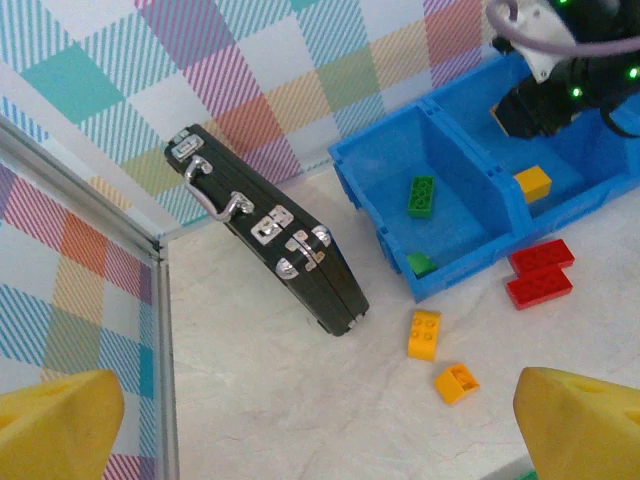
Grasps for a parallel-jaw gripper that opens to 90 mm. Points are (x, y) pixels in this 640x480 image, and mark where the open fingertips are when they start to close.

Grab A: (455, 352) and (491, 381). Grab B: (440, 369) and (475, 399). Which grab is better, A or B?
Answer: B

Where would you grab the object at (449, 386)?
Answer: [[442, 364], [472, 405]]

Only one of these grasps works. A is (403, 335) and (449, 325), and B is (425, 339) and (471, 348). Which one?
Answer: A

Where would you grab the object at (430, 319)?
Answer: [[403, 333], [448, 337]]

